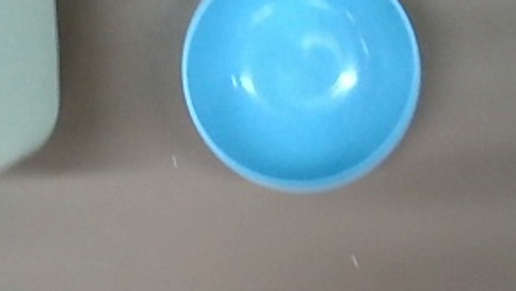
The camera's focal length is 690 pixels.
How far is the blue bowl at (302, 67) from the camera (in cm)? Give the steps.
Real span ~ 13.6 cm
Edges: (182, 70), (420, 70)
Span in pixels = 420 - 182 = 238 px
Depth = focal length * real span / span in pixels = 690 * 13.6 / 238 = 39.4 cm
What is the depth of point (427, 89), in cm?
44.3
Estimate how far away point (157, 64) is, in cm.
44.3
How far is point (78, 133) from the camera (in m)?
0.454
